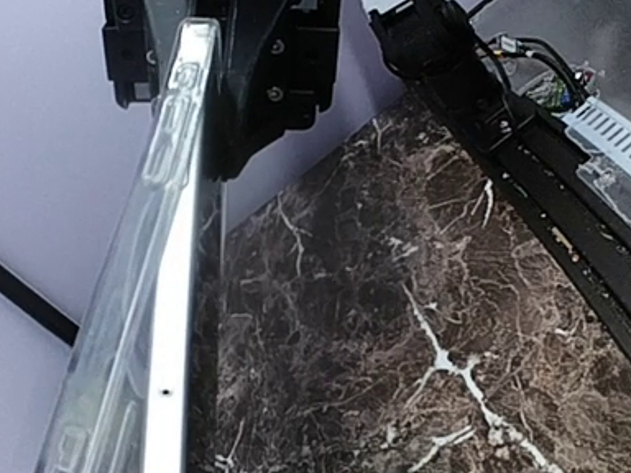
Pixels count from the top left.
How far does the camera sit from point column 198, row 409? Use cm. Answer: 8.9 centimetres.
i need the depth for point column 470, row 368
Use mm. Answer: 392 millimetres.
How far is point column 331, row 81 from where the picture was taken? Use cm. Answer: 24.1 centimetres.
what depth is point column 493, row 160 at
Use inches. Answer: 20.7 inches.
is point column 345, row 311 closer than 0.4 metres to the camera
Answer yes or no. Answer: No.
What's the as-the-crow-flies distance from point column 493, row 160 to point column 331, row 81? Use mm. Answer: 331 millimetres.
